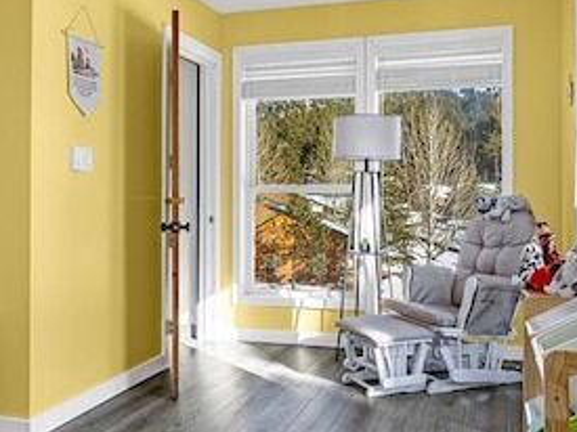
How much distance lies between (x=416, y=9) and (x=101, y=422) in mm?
3467

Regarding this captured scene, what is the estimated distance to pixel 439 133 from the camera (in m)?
5.18

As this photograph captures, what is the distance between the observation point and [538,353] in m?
1.64

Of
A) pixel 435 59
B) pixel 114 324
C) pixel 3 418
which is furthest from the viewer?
pixel 435 59

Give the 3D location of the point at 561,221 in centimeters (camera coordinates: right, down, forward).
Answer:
(178, 3, 478)

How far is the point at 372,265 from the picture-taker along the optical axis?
17.2ft

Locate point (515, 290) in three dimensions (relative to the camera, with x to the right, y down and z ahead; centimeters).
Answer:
(128, 42, 413)

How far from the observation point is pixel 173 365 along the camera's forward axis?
3910 millimetres

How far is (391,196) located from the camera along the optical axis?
5254mm

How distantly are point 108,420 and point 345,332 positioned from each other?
1.54 meters

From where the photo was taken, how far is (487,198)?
4.54 m

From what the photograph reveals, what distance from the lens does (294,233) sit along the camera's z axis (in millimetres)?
5534

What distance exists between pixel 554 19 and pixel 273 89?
2.02m

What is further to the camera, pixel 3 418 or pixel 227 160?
pixel 227 160

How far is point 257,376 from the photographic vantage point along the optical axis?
4.47m

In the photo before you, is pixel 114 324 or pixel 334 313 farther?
pixel 334 313

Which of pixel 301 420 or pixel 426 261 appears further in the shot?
pixel 426 261

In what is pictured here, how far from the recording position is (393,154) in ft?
15.7

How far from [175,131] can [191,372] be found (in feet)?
5.14

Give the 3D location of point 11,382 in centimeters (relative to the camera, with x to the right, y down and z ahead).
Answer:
(-128, 77, 329)

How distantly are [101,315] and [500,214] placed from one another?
7.90 ft

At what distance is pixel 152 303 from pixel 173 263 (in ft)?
1.78

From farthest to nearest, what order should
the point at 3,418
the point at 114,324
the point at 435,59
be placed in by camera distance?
the point at 435,59
the point at 114,324
the point at 3,418
